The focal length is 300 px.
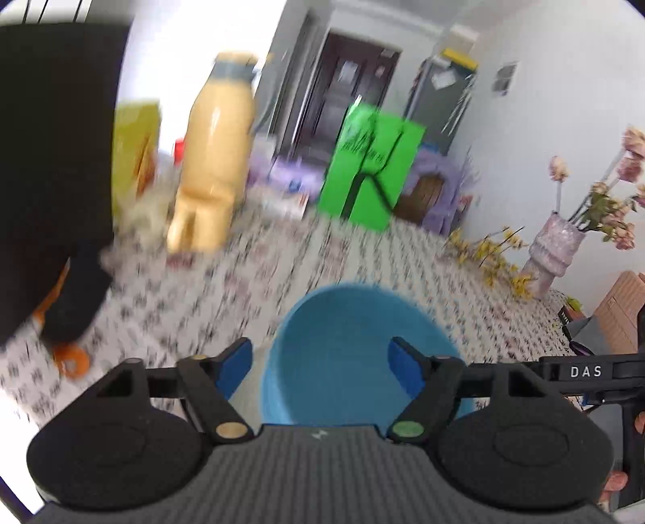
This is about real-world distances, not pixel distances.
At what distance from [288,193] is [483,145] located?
2.152m

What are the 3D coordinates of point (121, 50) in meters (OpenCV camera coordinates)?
(-0.246, -0.269, 0.233)

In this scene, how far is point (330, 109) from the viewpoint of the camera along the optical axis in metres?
4.446

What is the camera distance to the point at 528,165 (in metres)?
1.404

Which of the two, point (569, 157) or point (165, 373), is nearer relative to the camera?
point (165, 373)

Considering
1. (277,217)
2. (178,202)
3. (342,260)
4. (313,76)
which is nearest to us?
(178,202)

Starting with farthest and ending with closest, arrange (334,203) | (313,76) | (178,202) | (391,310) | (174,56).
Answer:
(313,76) → (174,56) → (334,203) → (178,202) → (391,310)

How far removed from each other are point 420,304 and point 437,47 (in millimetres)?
4618

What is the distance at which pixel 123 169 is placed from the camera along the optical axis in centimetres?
40.7

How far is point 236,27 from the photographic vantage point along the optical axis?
2089 millimetres

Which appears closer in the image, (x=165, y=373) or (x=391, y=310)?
(x=165, y=373)

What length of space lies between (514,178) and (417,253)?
1406mm

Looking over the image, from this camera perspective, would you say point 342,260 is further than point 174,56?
No

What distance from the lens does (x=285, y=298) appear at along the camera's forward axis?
421mm

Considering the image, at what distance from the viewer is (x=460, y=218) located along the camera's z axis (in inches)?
86.79

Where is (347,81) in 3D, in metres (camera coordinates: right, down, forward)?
(0.420, -3.029, 4.177)

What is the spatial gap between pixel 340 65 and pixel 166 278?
16.249 ft

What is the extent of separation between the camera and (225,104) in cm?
46.3

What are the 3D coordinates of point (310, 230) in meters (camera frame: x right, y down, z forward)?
(-0.023, -0.078, 0.619)

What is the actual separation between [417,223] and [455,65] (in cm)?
249.3

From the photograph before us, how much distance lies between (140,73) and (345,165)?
3293 mm

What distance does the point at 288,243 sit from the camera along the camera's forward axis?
21.67 inches

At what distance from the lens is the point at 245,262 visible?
1.523 ft
